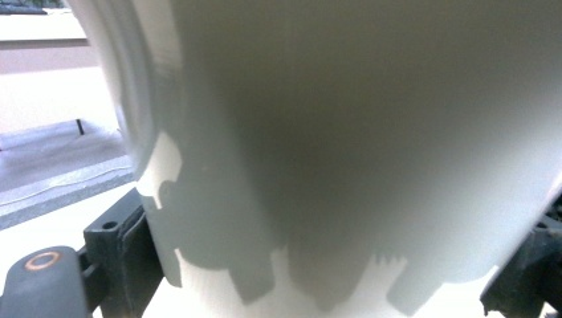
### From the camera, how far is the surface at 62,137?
Depth: 188.8 cm.

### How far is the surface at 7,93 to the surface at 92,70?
Around 32.7 cm, point to point.

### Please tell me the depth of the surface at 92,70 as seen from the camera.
It's roughly 135.5 cm from the lens.

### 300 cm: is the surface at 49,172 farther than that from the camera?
No.

